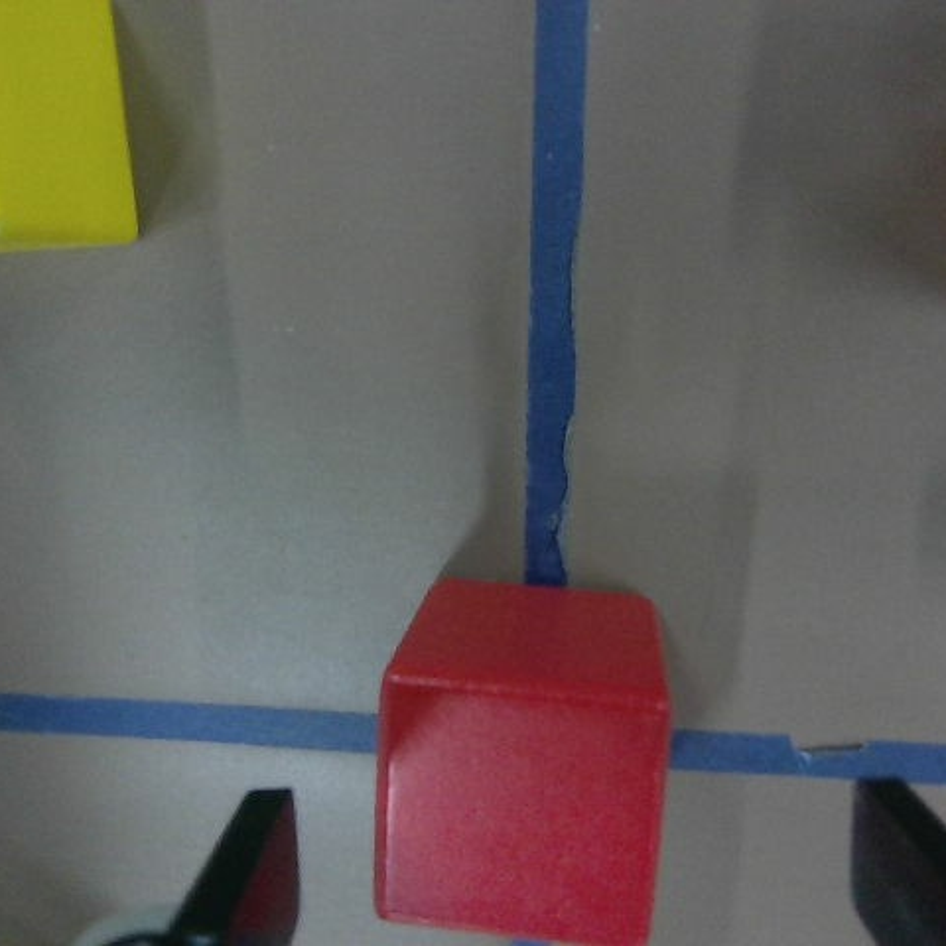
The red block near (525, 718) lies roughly 0.019 meters from the fingertips.
